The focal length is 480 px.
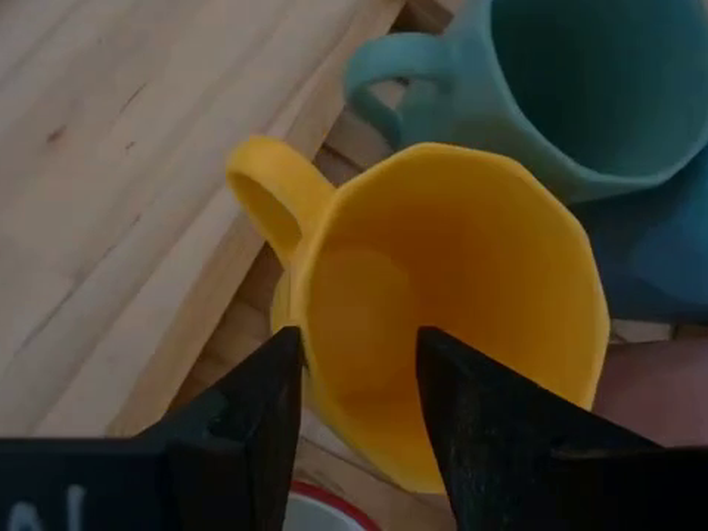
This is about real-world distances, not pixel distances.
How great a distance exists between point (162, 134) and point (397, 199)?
0.386 ft

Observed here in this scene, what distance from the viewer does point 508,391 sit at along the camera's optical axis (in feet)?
0.245

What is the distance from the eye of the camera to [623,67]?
177 millimetres

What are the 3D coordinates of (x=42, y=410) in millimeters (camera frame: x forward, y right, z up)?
(178, -123, -57)

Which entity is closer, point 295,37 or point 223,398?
point 223,398

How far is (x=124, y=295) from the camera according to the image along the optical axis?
0.631 ft

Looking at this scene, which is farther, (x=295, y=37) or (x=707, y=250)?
(x=295, y=37)

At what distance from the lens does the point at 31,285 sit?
0.182 m

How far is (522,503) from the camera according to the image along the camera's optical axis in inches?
2.53

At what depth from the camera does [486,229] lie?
154 mm

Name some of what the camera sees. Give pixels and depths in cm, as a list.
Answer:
- orange mug [440, 295]: 18.4 cm
- handle [266, 188]: 13.3 cm

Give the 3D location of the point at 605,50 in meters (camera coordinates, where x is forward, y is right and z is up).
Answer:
(0.179, 0.091, 0.078)

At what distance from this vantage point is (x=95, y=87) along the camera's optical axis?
197 millimetres

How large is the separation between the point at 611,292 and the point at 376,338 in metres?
0.109

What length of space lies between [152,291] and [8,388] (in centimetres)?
6.5

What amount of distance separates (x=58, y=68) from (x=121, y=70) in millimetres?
25

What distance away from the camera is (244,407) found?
0.066m

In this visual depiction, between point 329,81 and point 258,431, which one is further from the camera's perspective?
point 329,81
